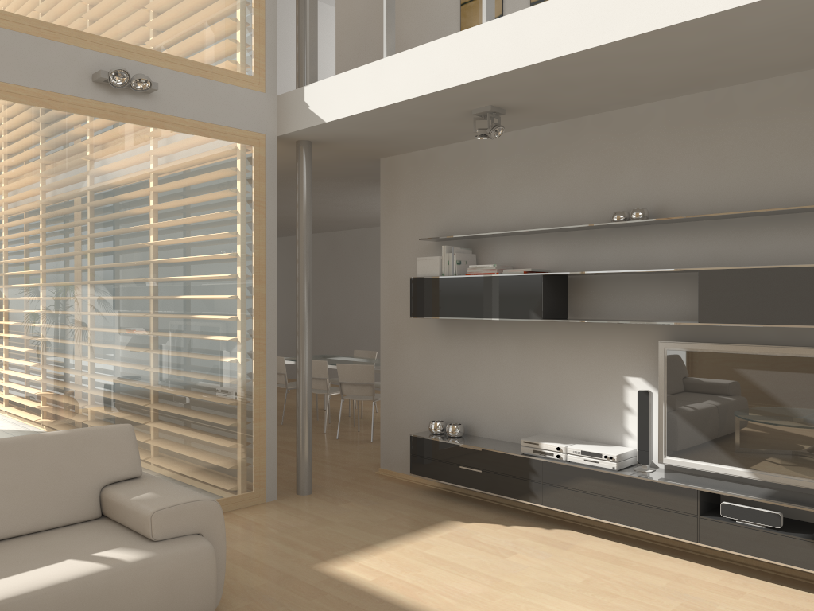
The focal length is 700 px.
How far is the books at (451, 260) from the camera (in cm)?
528.3
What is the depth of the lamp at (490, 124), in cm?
449.5
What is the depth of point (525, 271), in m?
4.796
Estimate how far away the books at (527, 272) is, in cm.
481.7
